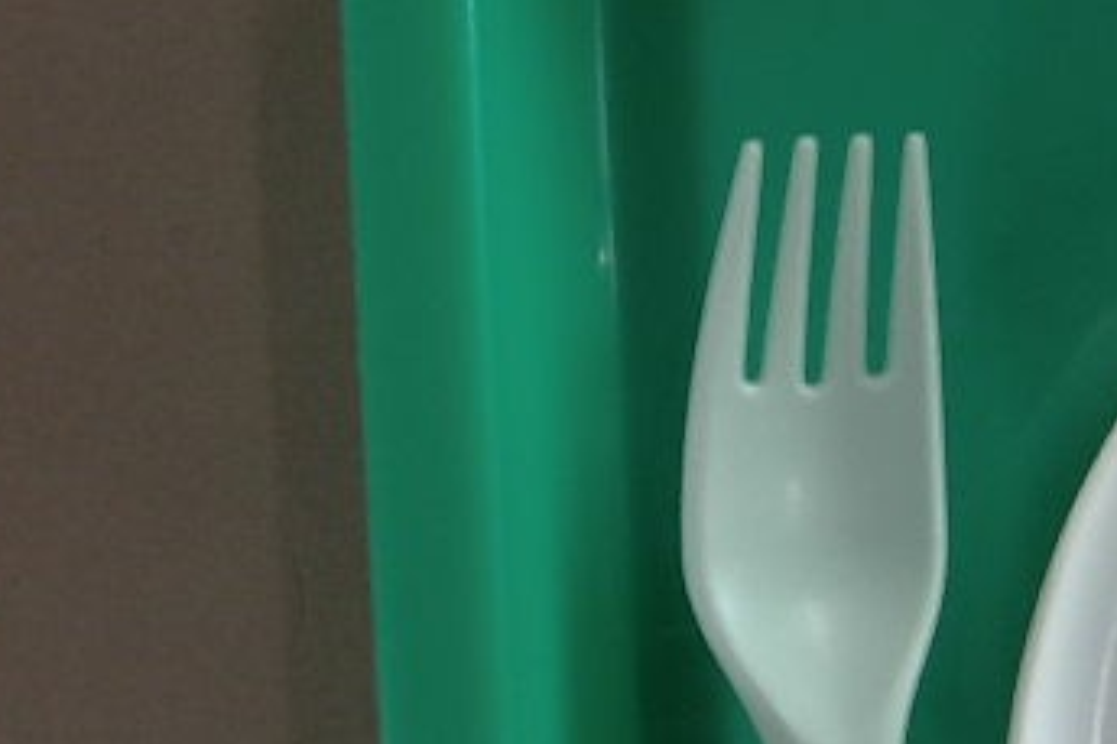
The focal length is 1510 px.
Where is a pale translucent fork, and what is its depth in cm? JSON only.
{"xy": [810, 472], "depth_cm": 17.2}
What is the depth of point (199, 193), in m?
0.197
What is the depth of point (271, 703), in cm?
19.9
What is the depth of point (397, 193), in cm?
15.7
